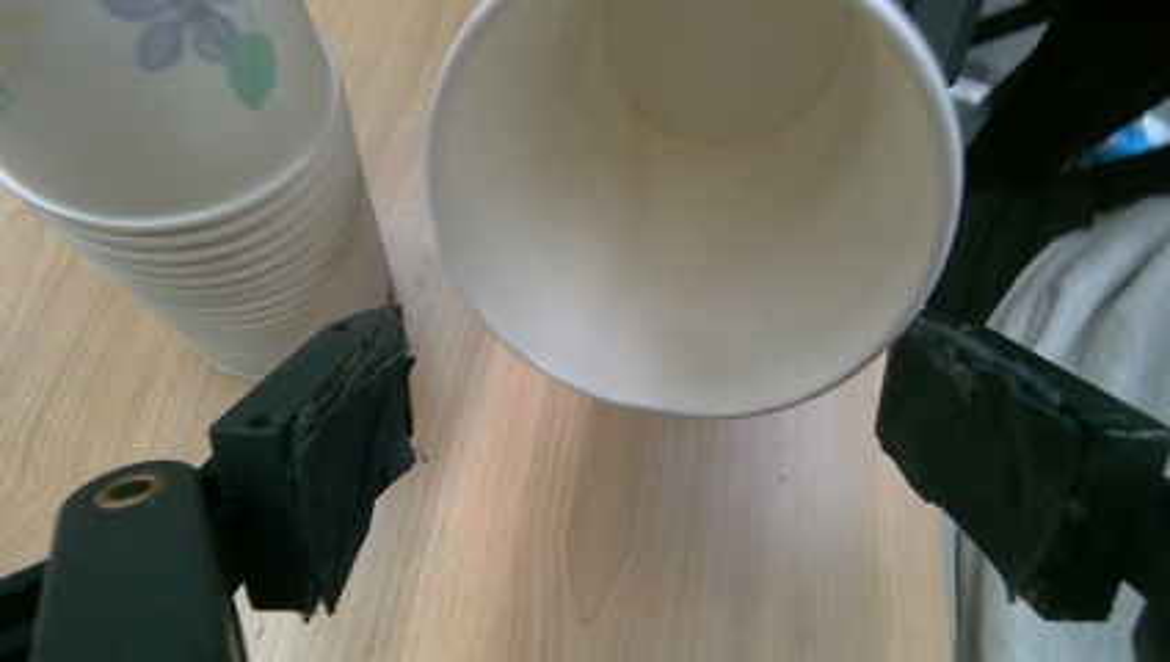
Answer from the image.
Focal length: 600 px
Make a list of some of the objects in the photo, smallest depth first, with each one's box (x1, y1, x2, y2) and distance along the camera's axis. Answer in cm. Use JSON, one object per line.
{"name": "white paper cup", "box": [0, 0, 334, 223], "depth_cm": 9.9}
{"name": "gray fabric", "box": [944, 196, 1170, 662], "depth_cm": 23.3}

